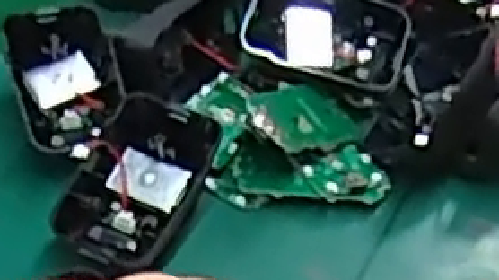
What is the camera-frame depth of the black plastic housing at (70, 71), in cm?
43.5
